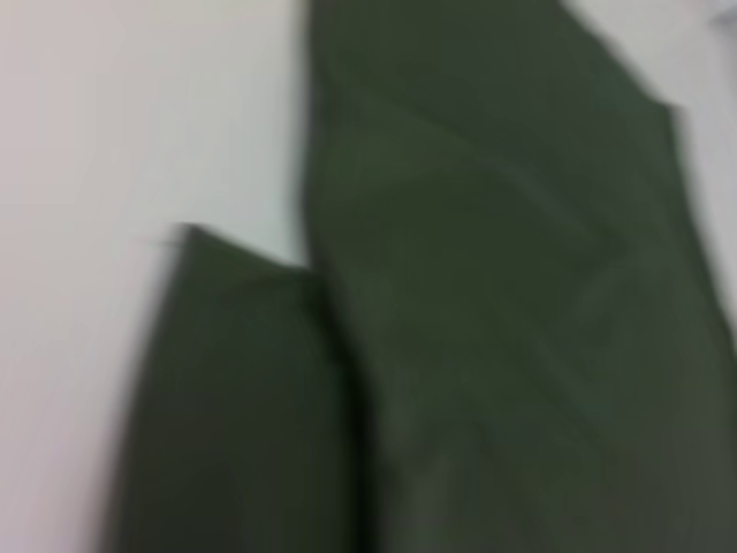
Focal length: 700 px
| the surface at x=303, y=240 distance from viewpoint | 29 cm |
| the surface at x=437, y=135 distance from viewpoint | 39 cm |
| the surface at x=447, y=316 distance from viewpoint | 34 cm |
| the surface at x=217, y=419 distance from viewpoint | 24 cm |
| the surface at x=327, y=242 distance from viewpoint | 30 cm |
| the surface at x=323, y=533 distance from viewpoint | 25 cm |
